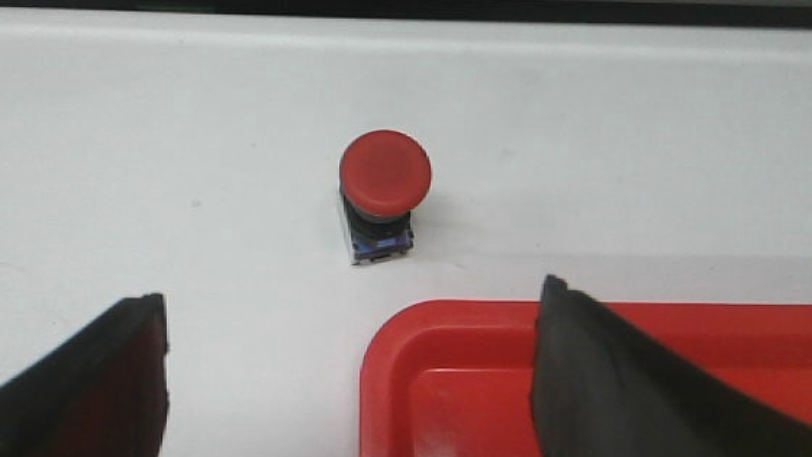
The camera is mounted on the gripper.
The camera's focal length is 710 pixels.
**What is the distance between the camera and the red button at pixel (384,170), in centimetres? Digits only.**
29.1

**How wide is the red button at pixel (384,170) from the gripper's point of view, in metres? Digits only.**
0.038

